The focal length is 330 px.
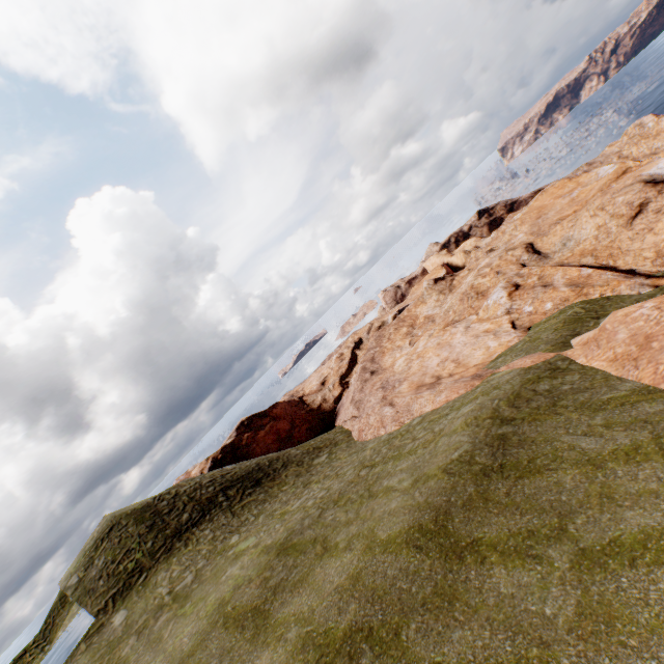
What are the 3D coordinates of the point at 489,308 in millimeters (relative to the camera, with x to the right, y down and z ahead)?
(13101, -1946, 27672)

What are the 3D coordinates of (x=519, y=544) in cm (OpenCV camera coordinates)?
(444, 503, 787)

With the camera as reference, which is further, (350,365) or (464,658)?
(350,365)

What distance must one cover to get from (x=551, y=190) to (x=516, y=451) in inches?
1645

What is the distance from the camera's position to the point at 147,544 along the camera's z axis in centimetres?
2339

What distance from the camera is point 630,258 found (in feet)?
73.6

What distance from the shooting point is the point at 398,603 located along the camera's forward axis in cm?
798

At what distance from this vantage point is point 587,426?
1054 centimetres

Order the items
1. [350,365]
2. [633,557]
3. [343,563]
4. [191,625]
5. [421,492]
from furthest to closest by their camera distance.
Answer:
[350,365] > [191,625] > [421,492] > [343,563] > [633,557]

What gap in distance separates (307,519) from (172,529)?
13.7 m

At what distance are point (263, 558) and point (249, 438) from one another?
2870 cm

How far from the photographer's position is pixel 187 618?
14.7 metres

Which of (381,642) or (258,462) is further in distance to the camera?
(258,462)

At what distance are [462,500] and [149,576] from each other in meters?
21.3

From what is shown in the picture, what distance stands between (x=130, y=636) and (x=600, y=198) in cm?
4239

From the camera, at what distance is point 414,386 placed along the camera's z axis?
87.5 feet

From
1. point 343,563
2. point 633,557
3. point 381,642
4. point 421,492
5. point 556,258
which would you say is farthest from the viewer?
point 556,258

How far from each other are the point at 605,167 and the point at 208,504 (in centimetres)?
5010

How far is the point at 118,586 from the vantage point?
2119cm

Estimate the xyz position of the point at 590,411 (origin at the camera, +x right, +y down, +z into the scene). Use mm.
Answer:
(8723, 2675, 11188)

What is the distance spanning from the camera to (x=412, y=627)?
7273 mm

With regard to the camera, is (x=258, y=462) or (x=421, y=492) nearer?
(x=421, y=492)

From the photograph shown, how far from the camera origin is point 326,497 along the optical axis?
1814cm
